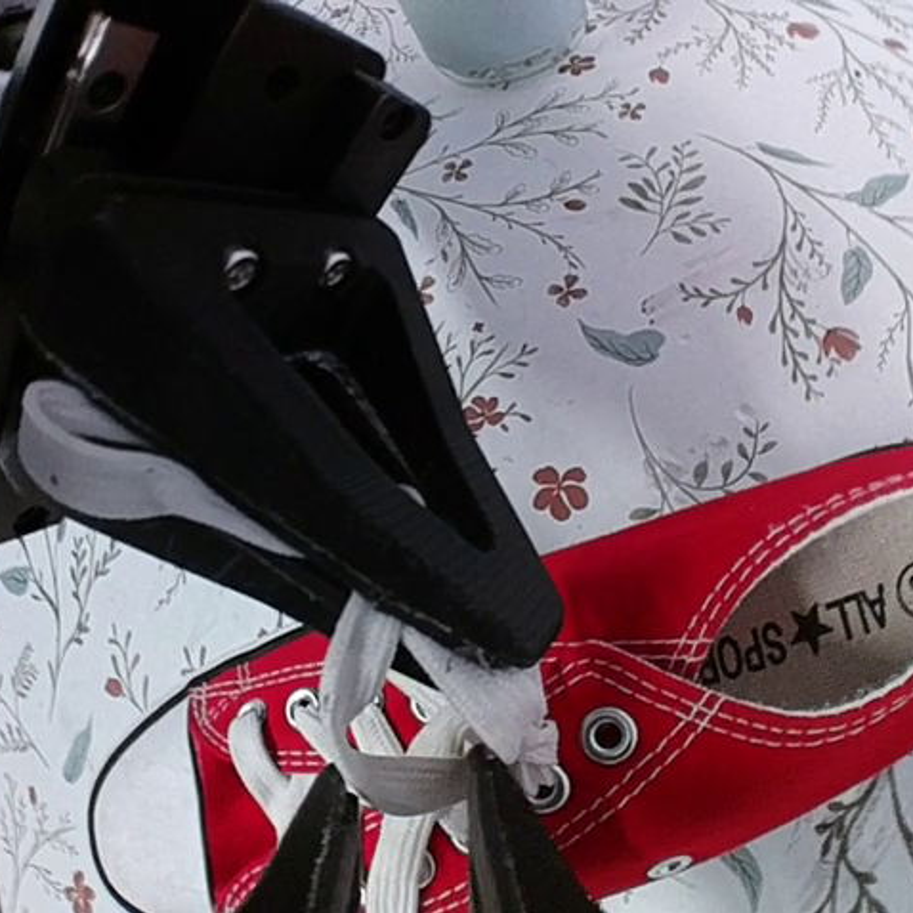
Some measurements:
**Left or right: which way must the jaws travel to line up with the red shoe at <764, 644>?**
Relative to the end effector, the red shoe at <764, 644> falls on the right.

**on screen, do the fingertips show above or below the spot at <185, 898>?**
In the picture, the fingertips are above the spot at <185, 898>.

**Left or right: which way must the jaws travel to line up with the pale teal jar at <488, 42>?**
Relative to the end effector, the pale teal jar at <488, 42> falls on the right.

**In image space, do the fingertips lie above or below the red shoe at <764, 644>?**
The fingertips appear below the red shoe at <764, 644> in the 2D image.

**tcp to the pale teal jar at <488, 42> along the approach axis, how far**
Counting only the direction the gripper points, the pale teal jar at <488, 42> is ahead of the jaw tips by 8.8 inches.

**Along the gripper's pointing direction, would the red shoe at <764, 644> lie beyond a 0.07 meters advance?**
no

